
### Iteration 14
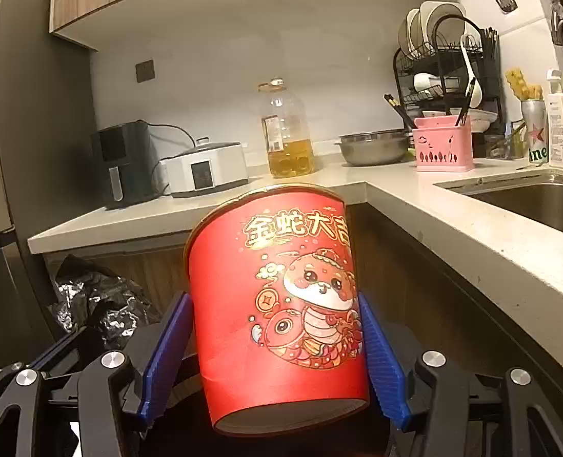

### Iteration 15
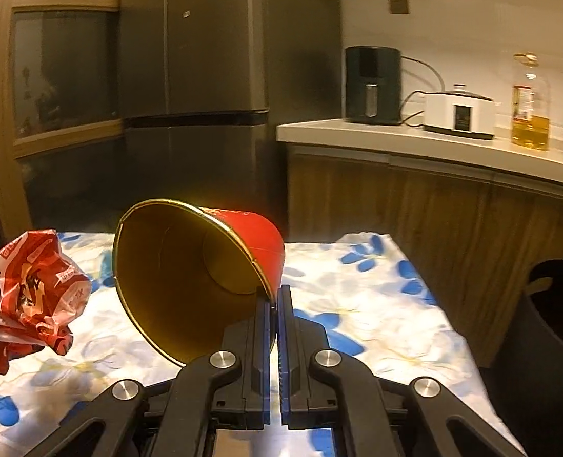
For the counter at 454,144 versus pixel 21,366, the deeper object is the counter at 454,144.
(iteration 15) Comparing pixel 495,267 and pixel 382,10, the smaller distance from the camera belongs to pixel 495,267.
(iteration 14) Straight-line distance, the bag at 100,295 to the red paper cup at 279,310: 11.8cm.
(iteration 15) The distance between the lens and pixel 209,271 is 17.1cm.
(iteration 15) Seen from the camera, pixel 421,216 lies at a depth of 82.3cm.
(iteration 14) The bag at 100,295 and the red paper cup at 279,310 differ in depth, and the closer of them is the red paper cup.
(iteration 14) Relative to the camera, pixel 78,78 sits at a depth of 103.6cm.
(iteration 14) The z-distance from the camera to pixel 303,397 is 8.0cm.
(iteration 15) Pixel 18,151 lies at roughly 85.3cm from the camera.
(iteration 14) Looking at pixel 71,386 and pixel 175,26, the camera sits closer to pixel 71,386.
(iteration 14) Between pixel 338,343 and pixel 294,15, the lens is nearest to pixel 338,343.
